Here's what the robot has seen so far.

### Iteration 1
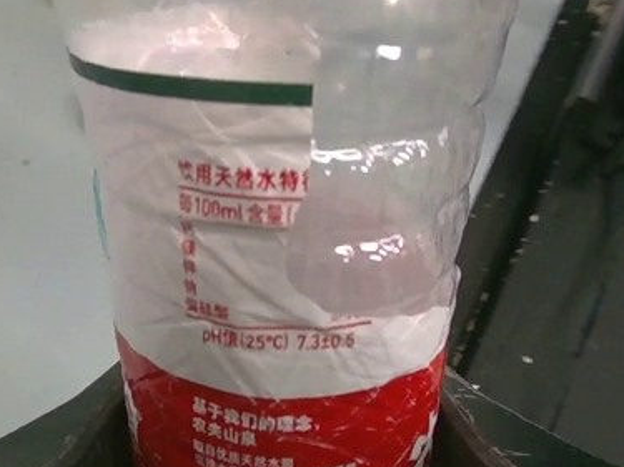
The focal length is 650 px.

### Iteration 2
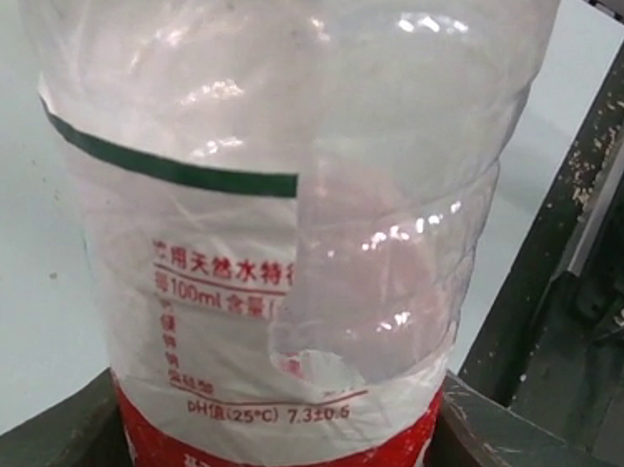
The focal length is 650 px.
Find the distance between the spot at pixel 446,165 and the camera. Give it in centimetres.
7.6 centimeters
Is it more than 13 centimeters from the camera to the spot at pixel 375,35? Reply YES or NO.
NO
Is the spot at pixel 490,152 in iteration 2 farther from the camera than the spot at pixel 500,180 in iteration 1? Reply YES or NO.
NO
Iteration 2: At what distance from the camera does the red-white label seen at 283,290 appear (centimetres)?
7.3 centimeters
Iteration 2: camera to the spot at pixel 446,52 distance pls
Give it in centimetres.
7.0 centimeters
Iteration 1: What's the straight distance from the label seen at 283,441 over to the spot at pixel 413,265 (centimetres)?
2.8 centimeters
